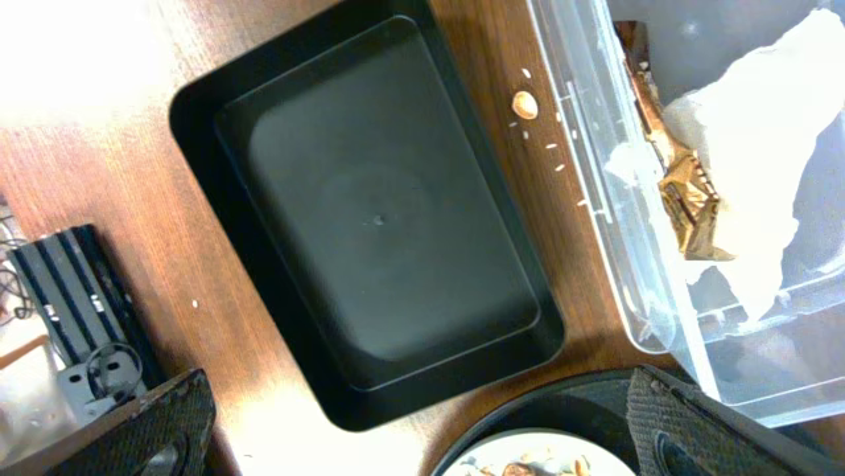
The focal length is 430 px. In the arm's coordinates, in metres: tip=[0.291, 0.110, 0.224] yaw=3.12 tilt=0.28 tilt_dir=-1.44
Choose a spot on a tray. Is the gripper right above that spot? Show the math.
Tray: pixel (330, 132)
Spot straight below the gripper: (435, 228)
Gap right in the image ≈ -0.078 m
Gap up in the image ≈ 0.069 m
Image right, in the arm's axes = (cos(yaw), sin(yaw)) = (cos(3.12), sin(3.12)) = (-1.000, 0.022)
Image up, in the arm's axes = (-sin(yaw), cos(yaw)) = (-0.022, -1.000)
Move = gap right × image right + gap up × image up = -0.078 × (-1.000, 0.022) + 0.069 × (-0.022, -1.000) = (0.076, -0.071) m
Target = tip + move = (0.291, 0.110) + (0.076, -0.071) = (0.367, 0.039) m
Length of the move = √(0.076² + (-0.071)²) = 0.104 m
Lined up (within 0.02 m)? 0.104 ≥ 0.02, so no
